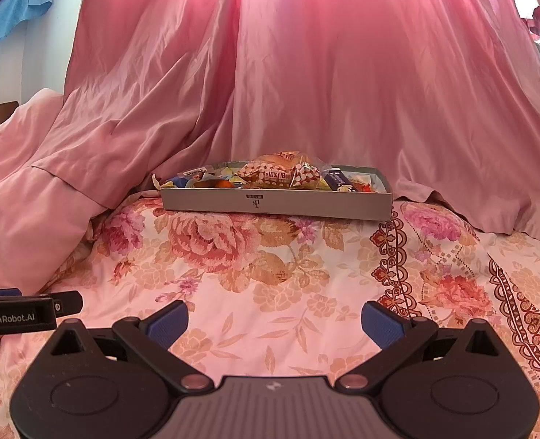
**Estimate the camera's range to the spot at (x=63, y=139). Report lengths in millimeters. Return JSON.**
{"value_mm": 510}

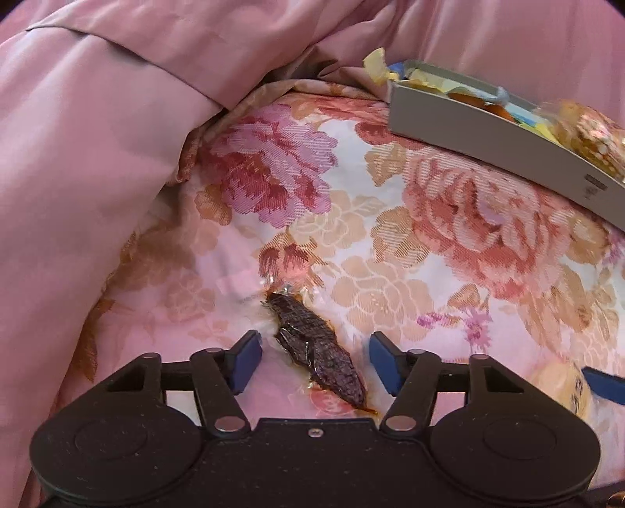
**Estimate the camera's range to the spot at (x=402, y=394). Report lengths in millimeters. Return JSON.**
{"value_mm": 73}

